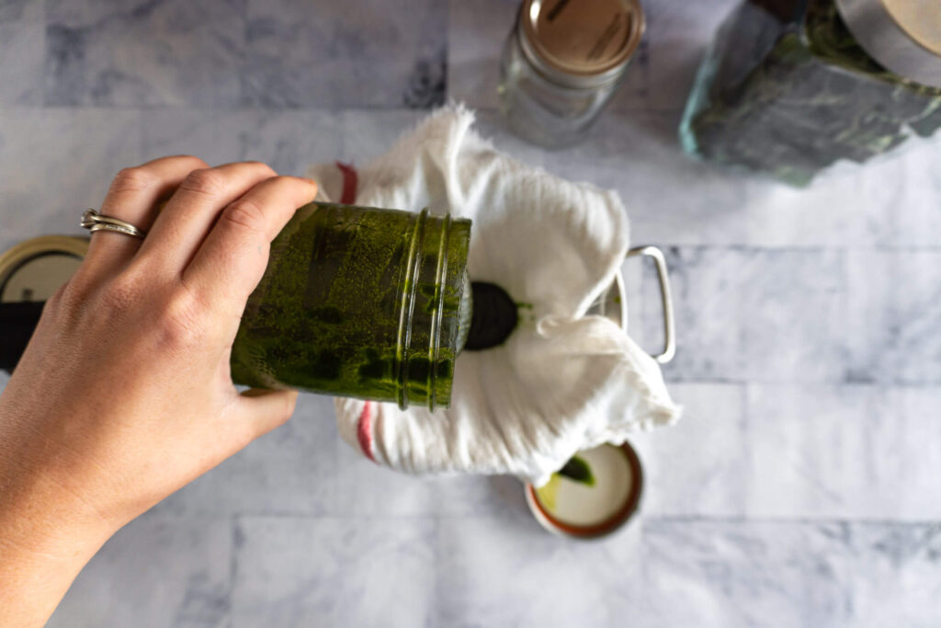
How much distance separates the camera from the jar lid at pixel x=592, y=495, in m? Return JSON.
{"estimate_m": 0.517}
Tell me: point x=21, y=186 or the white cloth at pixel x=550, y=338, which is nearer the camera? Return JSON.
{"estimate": "white cloth at pixel x=550, y=338"}
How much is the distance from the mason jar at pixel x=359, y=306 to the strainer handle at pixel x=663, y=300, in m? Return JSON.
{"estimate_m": 0.248}
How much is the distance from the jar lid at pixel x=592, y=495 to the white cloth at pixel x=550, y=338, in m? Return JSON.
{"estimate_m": 0.169}
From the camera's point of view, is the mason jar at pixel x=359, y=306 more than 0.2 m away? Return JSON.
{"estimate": true}
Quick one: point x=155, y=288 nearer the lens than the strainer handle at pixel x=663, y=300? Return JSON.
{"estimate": true}
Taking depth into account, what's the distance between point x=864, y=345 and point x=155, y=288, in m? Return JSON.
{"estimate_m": 0.524}
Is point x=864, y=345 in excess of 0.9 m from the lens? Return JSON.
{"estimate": false}
